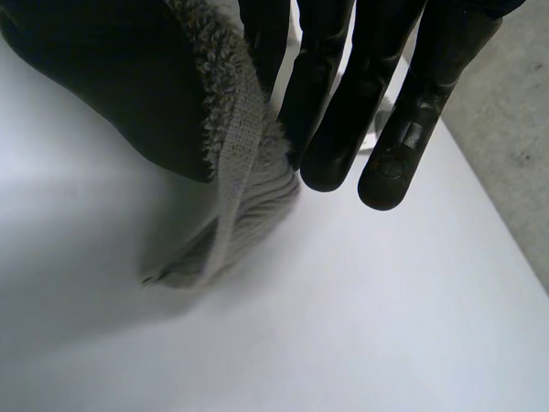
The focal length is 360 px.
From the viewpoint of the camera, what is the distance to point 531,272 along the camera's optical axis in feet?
1.860

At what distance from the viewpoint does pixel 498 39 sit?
567 millimetres

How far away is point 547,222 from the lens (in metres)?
0.562

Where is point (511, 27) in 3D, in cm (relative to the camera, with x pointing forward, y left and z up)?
(55.2, -36.9, 27.8)

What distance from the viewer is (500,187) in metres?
0.596

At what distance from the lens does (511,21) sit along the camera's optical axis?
55.2cm

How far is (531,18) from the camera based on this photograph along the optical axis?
0.535m

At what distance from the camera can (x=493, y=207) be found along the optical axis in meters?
0.597

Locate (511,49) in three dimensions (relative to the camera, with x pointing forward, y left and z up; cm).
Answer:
(55.6, -37.1, 24.4)

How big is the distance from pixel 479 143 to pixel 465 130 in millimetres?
33

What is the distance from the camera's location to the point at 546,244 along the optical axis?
0.568 m

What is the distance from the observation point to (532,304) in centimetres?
51.2

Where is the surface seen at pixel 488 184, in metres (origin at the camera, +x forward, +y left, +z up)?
(0.606, -0.360, 0.036)
